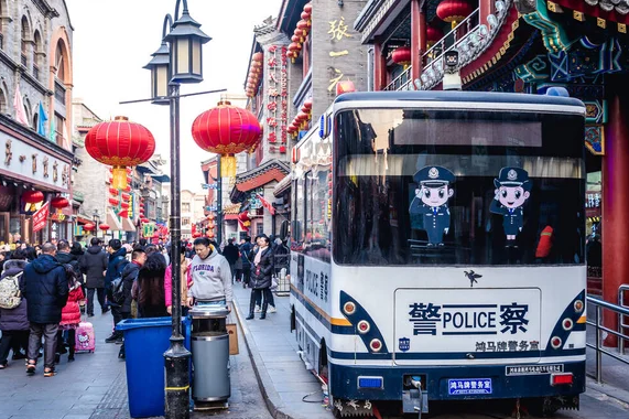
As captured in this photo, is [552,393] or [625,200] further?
[625,200]

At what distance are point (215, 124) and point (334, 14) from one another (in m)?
15.9

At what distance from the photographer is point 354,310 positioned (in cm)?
694

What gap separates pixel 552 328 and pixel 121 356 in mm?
7587

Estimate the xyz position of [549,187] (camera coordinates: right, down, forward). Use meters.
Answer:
(2.30, -0.21, 7.19)

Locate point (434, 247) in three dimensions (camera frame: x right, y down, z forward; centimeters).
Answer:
(115, 36, 701)

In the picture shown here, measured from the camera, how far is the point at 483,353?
276 inches

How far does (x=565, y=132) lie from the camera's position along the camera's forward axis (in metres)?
7.18

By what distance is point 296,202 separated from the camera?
1122cm

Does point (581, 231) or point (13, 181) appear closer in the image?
point (581, 231)

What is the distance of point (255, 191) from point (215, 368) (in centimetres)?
2933

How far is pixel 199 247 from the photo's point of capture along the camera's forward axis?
35.7 feet

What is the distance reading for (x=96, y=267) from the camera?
17.3 meters

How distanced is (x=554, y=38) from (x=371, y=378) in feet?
16.3

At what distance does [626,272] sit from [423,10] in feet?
30.8

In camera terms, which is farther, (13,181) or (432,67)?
(13,181)

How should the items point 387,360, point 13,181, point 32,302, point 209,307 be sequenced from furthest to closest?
1. point 13,181
2. point 32,302
3. point 209,307
4. point 387,360

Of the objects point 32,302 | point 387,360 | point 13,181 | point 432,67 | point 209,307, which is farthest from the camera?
point 13,181

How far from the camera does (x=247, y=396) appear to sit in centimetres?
950

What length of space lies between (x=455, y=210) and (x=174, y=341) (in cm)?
326

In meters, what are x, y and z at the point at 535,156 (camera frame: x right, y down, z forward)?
(2.16, -0.52, 7.13)

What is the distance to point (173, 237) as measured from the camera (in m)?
8.07

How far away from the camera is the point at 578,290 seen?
718 cm
